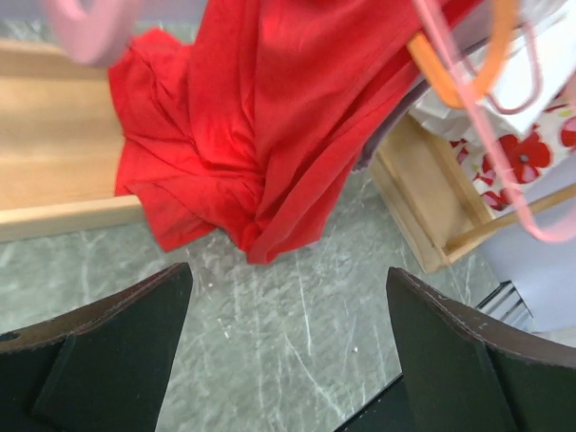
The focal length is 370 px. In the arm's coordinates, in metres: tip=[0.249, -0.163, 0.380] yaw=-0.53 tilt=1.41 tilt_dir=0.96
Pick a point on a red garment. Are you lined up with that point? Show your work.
Red garment: at (252, 178)
Going straight down, the gripper lands at: (150, 376)
Gap right in the image ≈ 0.073 m
Gap up in the image ≈ 0.259 m
Image right, in the arm's axes = (cos(yaw), sin(yaw)) = (cos(-0.53), sin(-0.53)) = (0.863, -0.506)
Image up, in the arm's axes = (-sin(yaw), cos(yaw)) = (0.506, 0.863)
Move = gap right × image right + gap up × image up = 0.073 × (0.863, -0.506) + 0.259 × (0.506, 0.863) = (0.194, 0.187) m
New position = tip + move = (0.249, -0.163) + (0.194, 0.187) = (0.443, 0.024) m
Distance to move = √(0.194² + 0.187²) = 0.269 m
Lined up (within 0.02 m)? 0.269 ≥ 0.02, so no
